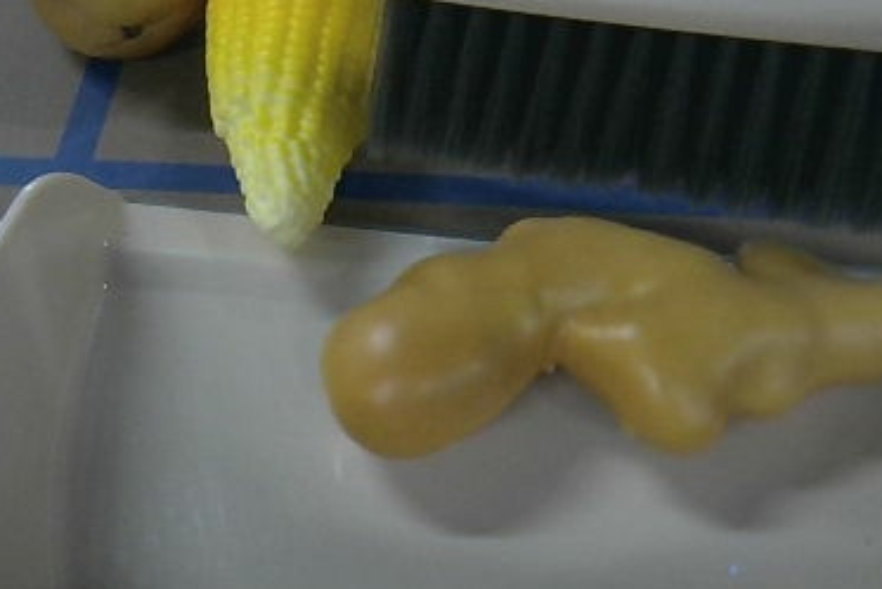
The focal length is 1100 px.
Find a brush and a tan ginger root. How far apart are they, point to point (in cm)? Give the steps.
Brush: pixel (859, 67), depth ≈ 20.5 cm
Tan ginger root: pixel (691, 339), depth ≈ 20.9 cm
Difference across the image ≈ 5.9 cm
Depth difference = 20.9 − 20.5 = 0.4 cm
Total distance = √(difference across the image² + depth difference²) = √(5.9² + 0.4²) = 5.9 cm
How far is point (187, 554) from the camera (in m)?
0.22
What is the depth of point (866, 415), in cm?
24.1
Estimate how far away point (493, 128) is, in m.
0.23
